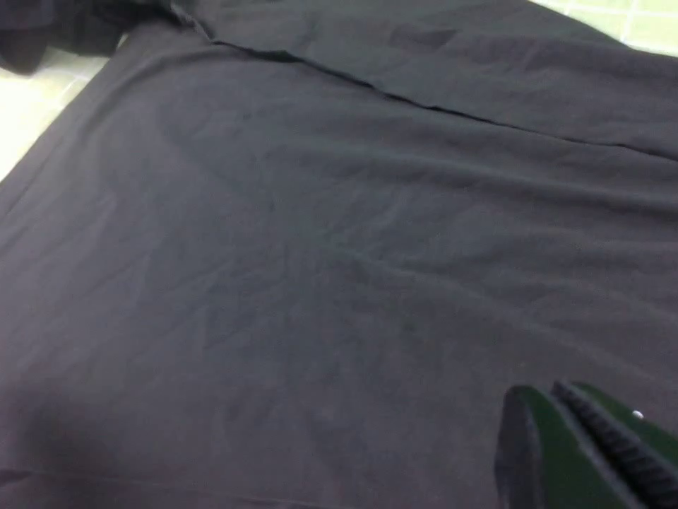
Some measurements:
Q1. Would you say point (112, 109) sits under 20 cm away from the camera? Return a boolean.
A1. false

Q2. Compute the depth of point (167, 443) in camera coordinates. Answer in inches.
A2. 14.0 in

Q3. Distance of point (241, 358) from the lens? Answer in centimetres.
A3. 38.0 cm

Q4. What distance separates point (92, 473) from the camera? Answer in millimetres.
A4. 351 mm

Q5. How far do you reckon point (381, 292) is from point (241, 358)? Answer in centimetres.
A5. 9.4 cm

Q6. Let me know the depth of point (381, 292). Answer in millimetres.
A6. 394 mm

